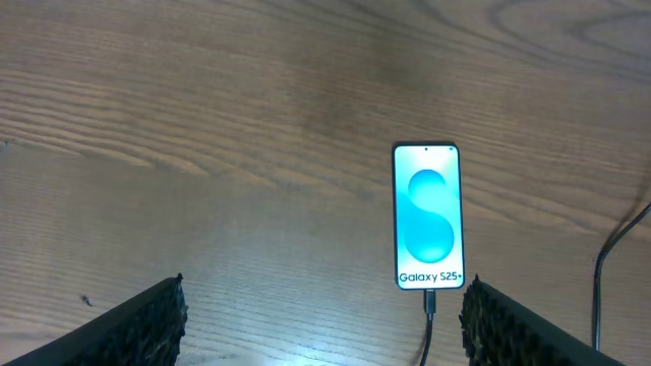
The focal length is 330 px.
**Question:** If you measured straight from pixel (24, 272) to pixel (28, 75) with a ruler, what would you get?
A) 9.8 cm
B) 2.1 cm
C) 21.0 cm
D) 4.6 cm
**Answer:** C

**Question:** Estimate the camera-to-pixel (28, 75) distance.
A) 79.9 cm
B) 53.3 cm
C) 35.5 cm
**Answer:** C

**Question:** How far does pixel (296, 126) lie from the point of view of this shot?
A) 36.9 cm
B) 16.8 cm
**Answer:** A

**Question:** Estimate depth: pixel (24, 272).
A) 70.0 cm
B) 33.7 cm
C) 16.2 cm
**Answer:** B

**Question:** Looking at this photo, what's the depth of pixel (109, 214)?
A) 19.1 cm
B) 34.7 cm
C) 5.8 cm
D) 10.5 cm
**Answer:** B

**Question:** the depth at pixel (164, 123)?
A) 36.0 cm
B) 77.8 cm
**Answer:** A

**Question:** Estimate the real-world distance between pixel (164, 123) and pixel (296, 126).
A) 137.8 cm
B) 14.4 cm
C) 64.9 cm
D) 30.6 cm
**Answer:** B

